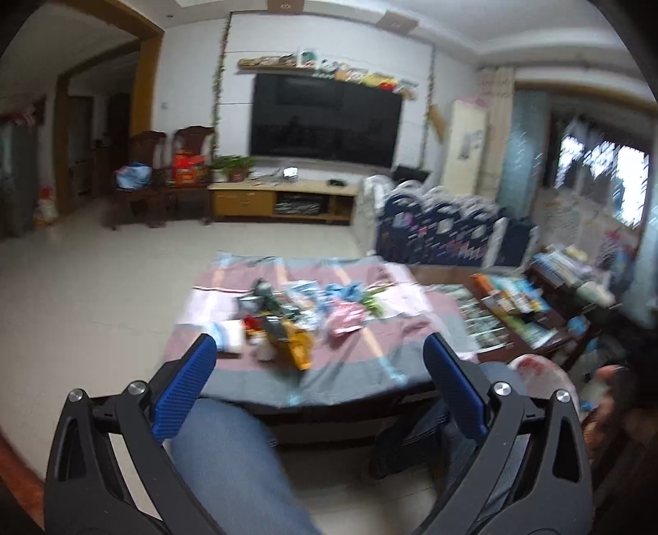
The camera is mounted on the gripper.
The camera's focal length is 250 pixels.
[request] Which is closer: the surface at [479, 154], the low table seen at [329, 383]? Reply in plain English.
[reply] Measured from the camera, the closer of the surface at [479, 154] and the low table seen at [329, 383] is the low table seen at [329, 383].
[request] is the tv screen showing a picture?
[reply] no, it's dark
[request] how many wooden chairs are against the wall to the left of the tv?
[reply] there are two wooden chairs there.
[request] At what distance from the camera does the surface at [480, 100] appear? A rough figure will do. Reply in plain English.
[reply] The z-distance from the camera to the surface at [480, 100] is 2.0 metres.
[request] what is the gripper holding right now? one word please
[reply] nothing
